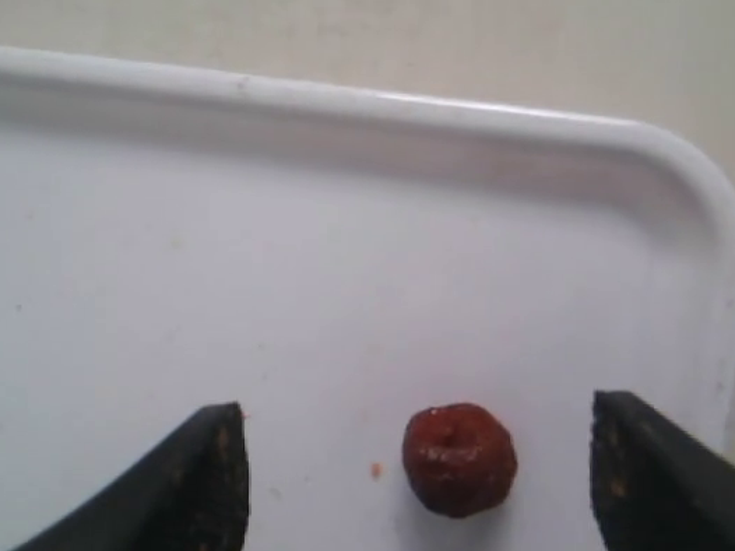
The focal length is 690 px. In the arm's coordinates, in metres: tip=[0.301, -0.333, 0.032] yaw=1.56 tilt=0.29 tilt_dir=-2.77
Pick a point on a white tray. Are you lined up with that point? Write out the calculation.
White tray: at (341, 260)
Spot straight below the gripper: (432, 381)
Offset right in the image ≈ -0.022 m
Offset up in the image ≈ 0.028 m
Image right, in the arm's axes = (cos(yaw), sin(yaw)) = (cos(1.56), sin(1.56)) = (0.011, 1.000)
Image up, in the arm's axes = (-sin(yaw), cos(yaw)) = (-1.000, 0.011)
Move = offset right · image right + offset up · image up = -0.022 · (0.011, 1.000) + 0.028 · (-1.000, 0.011) = (-0.028, -0.022) m
Target = tip + move = (0.301, -0.333) + (-0.028, -0.022) = (0.273, -0.355) m
Length of the move = √((-0.028)² + (-0.022)²) = 0.036 m
Lined up (within 0.02 m)? 0.036 ≥ 0.02, so no
